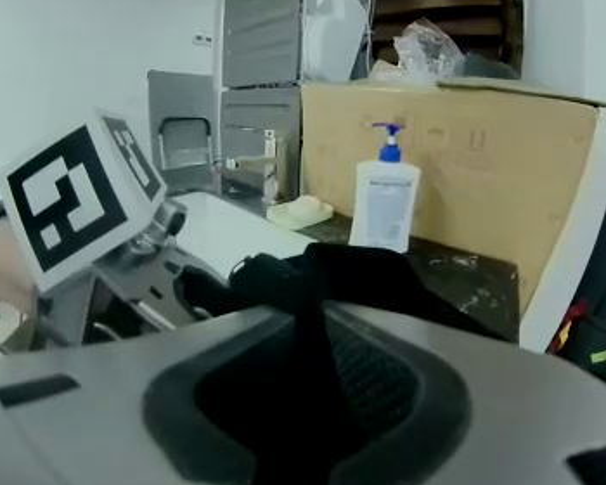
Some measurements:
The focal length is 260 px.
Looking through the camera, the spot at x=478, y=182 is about 34.3cm away.
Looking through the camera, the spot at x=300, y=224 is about 49.5cm away.
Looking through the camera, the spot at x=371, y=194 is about 35.6cm away.
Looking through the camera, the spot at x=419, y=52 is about 42.0cm away.
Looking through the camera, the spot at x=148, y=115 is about 189.8cm away.
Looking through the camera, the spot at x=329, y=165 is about 51.6cm away.
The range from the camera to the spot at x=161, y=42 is 172.0cm.
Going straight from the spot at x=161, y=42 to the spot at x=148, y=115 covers 69.7cm.
